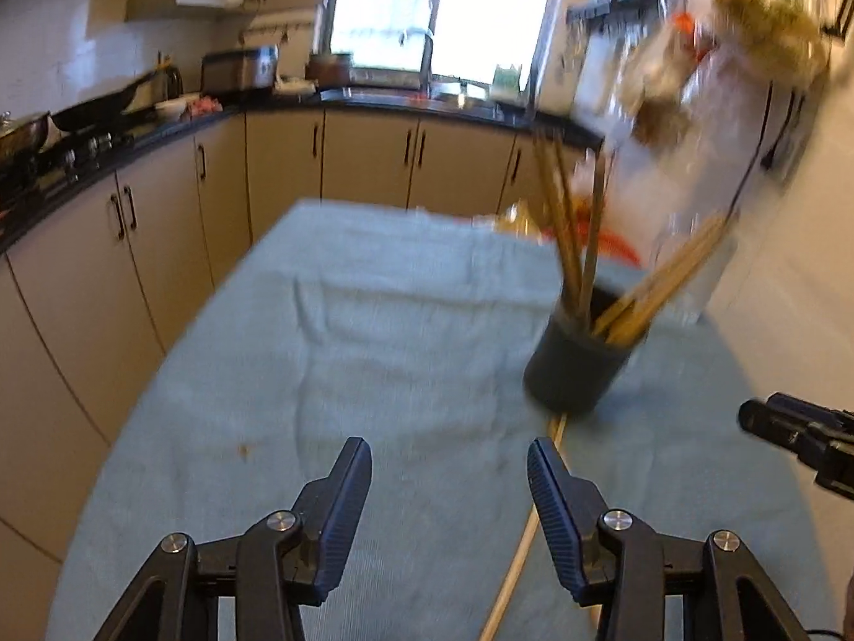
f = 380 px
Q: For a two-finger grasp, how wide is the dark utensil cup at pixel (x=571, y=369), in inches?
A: Roughly 3 inches
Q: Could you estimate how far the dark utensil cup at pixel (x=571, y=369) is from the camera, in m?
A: Roughly 0.29 metres
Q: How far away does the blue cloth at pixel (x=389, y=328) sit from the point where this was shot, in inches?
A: Roughly 15 inches
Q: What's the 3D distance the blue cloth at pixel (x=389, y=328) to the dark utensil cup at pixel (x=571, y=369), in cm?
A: Roughly 18 centimetres
